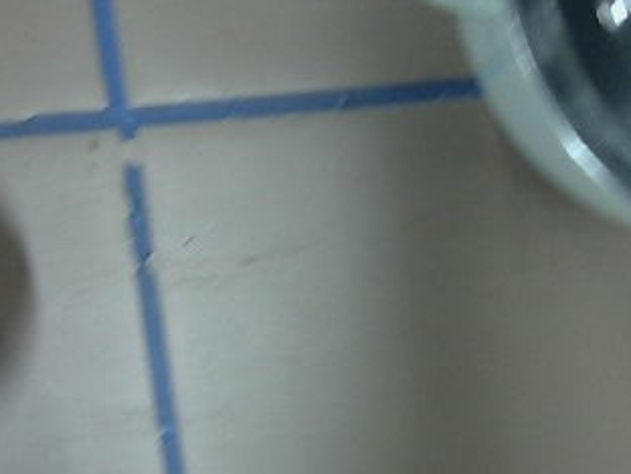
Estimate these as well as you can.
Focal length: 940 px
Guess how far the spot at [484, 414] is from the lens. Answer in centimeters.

47.3

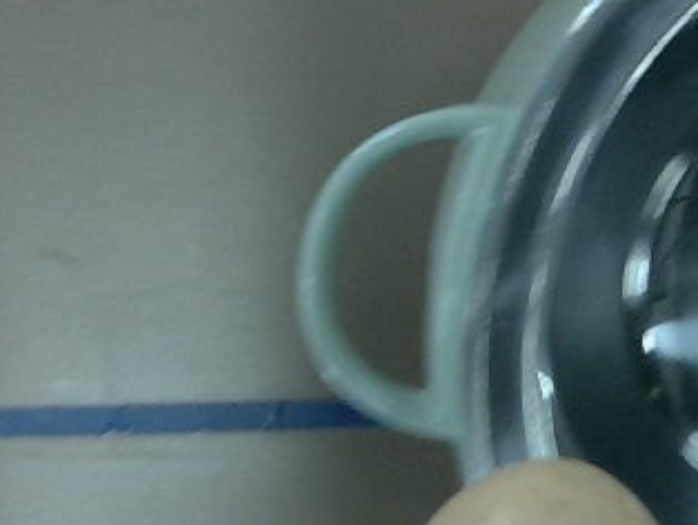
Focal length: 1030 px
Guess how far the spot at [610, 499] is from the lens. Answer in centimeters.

13.8

